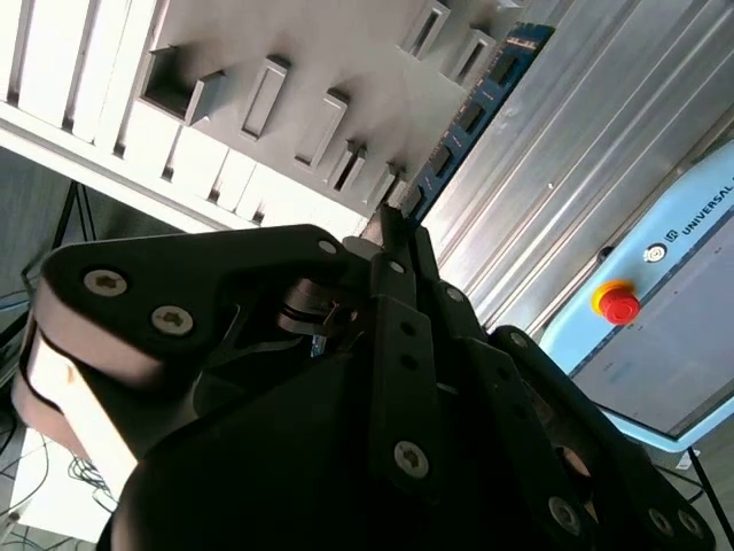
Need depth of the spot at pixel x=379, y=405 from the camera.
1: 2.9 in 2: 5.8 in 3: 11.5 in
1
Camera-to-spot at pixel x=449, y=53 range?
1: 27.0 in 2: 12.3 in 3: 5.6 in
2
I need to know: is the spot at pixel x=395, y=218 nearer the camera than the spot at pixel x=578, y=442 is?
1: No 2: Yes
1
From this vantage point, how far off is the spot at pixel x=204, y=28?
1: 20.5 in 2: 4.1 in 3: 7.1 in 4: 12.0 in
4
